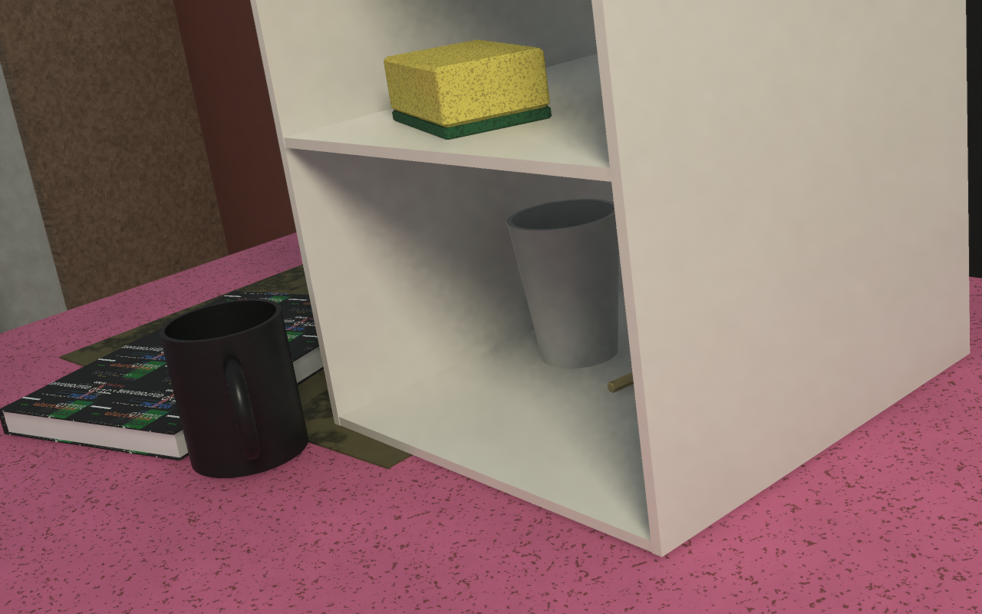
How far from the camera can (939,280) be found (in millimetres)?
667

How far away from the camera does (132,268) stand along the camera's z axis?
2.67 metres

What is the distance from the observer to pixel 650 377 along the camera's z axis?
51.5cm

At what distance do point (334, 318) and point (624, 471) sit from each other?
21.0cm

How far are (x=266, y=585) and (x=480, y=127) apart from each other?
0.25 m

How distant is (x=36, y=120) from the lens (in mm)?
2477

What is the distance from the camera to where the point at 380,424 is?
2.335ft

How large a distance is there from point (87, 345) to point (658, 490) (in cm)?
59.4

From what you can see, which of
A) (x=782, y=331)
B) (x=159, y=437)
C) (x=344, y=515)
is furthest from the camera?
(x=159, y=437)

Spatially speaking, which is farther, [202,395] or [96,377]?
[96,377]

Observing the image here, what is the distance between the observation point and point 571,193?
83.4 centimetres

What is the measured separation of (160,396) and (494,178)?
261 millimetres

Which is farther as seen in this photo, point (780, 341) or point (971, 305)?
point (971, 305)

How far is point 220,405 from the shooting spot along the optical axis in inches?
26.36

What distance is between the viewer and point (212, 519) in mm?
641

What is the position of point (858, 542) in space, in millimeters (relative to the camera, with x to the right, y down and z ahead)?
(165, 105, 532)

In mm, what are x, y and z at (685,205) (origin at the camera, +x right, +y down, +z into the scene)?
(84, -44, 513)
